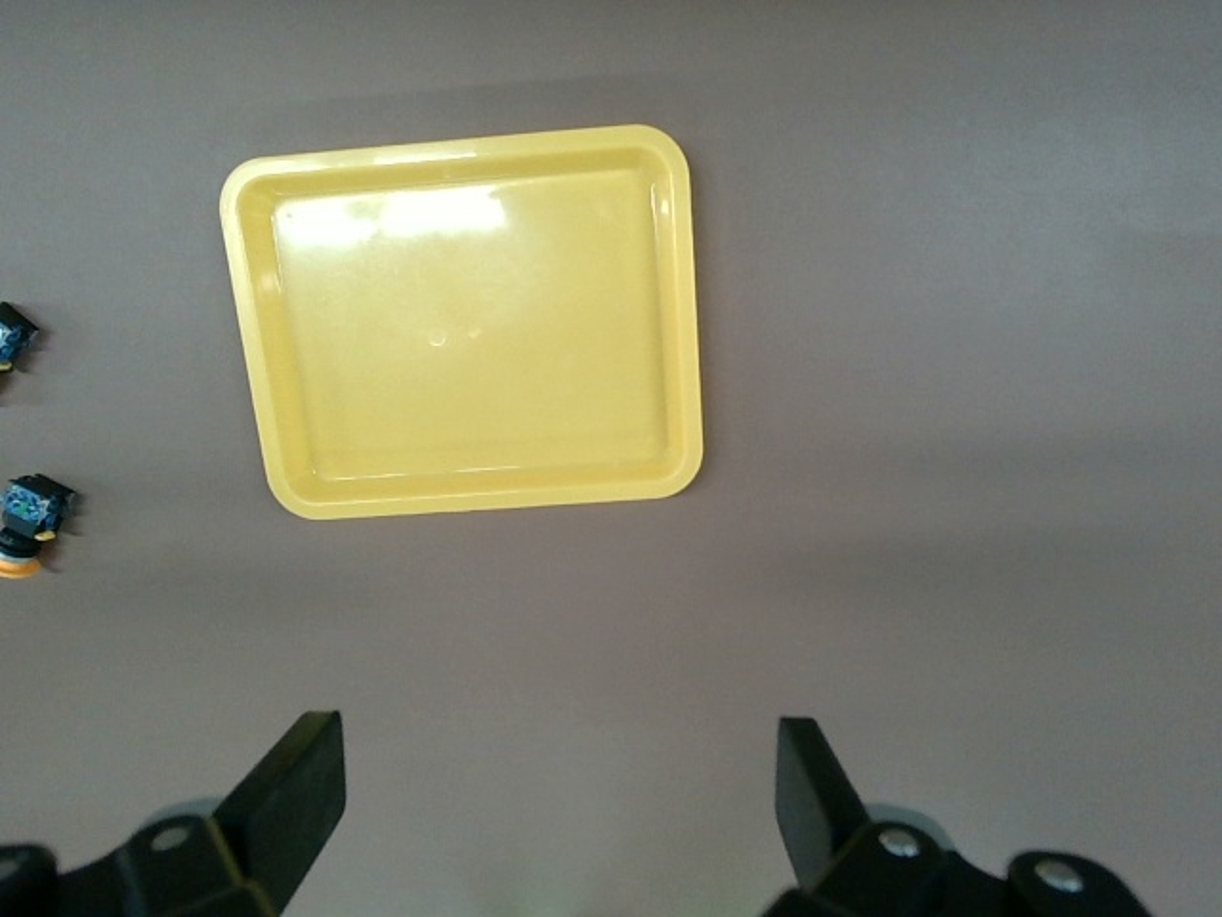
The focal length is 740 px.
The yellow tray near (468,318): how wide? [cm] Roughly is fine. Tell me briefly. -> For the yellow tray near (468,318), the width is 34 cm.
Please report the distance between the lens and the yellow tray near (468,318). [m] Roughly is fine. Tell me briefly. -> The estimated depth of the yellow tray near (468,318) from the camera is 0.56 m.
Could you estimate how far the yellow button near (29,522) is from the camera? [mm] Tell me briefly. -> The yellow button near (29,522) appears at a camera distance of 580 mm.
